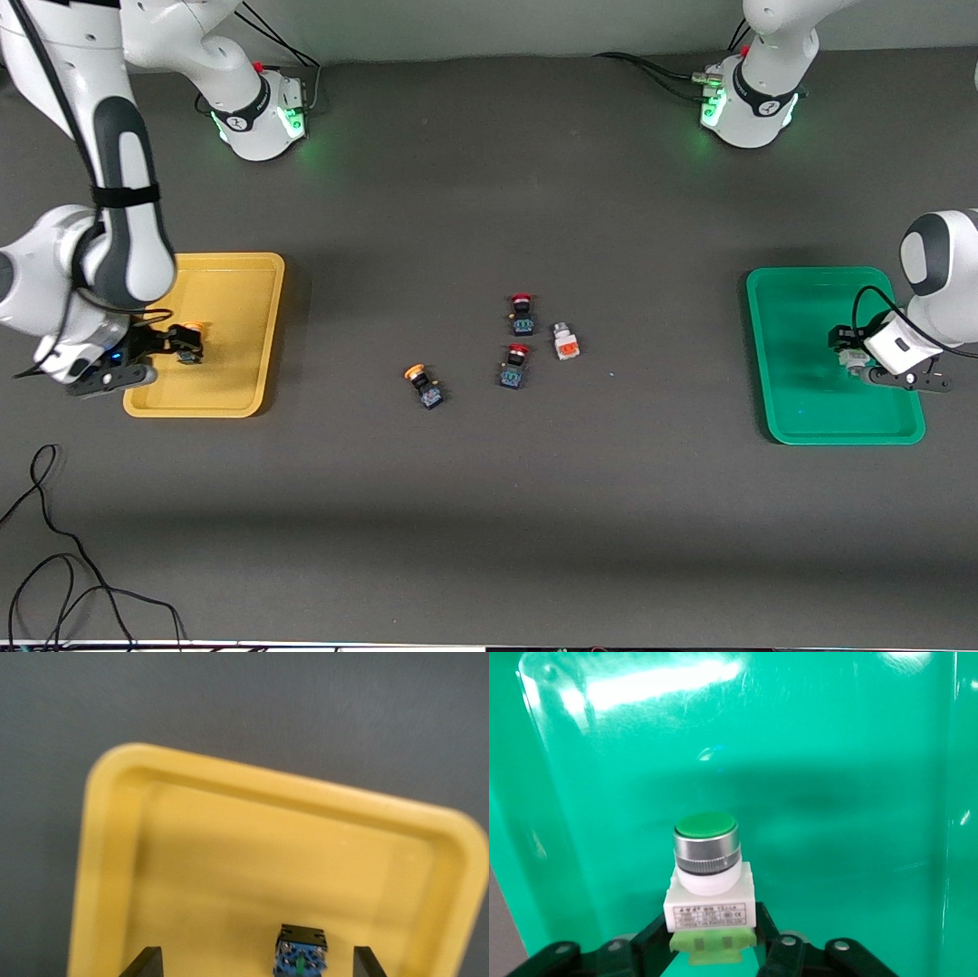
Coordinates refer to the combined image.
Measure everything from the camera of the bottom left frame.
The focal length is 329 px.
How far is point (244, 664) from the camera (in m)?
0.221
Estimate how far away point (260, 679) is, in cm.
22.2
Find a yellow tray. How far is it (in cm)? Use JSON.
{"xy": [238, 850], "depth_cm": 24.1}
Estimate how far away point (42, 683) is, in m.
0.234
